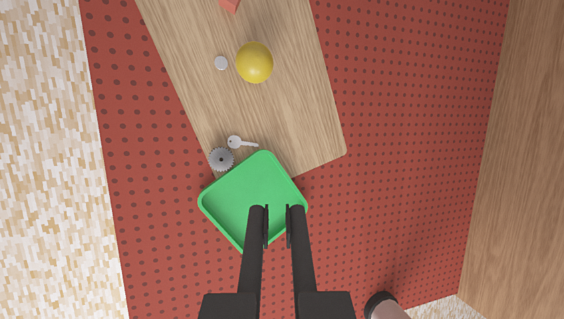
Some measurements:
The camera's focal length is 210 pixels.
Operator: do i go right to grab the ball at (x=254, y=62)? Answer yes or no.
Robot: No.
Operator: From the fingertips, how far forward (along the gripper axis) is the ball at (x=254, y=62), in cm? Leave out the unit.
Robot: 21.5
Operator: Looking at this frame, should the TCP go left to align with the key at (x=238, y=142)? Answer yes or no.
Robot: Yes.
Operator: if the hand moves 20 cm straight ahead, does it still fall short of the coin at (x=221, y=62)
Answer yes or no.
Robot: Yes.
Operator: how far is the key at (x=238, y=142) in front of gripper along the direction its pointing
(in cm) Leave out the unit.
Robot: 21.1
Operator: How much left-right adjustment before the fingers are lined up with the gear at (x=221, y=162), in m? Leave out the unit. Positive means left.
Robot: +0.091
